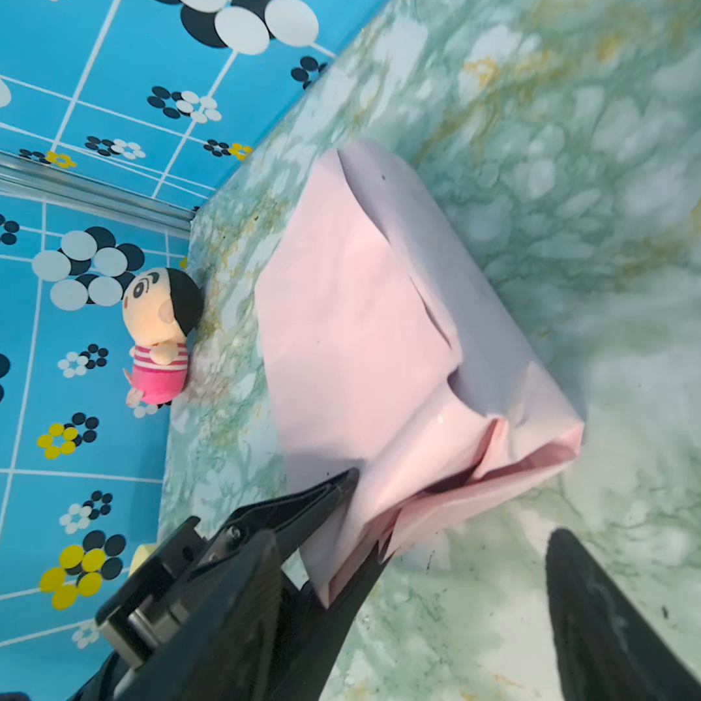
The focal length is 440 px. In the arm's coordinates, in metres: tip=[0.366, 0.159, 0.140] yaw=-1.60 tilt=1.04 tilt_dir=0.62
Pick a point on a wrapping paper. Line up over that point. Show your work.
Wrapping paper: pixel (411, 387)
Spot straight below the gripper: (629, 507)
Error right in the picture ≈ -0.052 m
Error up in the picture ≈ 0.044 m
Picture right, in the arm's axes = (cos(yaw), sin(yaw)) = (cos(-1.60), sin(-1.60)) = (-0.029, -1.000)
Picture up, in the arm's axes = (-sin(yaw), cos(yaw)) = (1.000, -0.029)
Move = error right * picture right + error up * picture up = -0.052 * (-0.029, -1.000) + 0.044 * (1.000, -0.029) = (0.046, 0.051) m
Target = tip + move = (0.366, 0.159) + (0.046, 0.051) = (0.412, 0.210) m
Length of the move = sqrt(0.046^2 + 0.051^2) = 0.069 m
Lined up to begin with (within 0.02 m)? 0.069 >= 0.02, so no
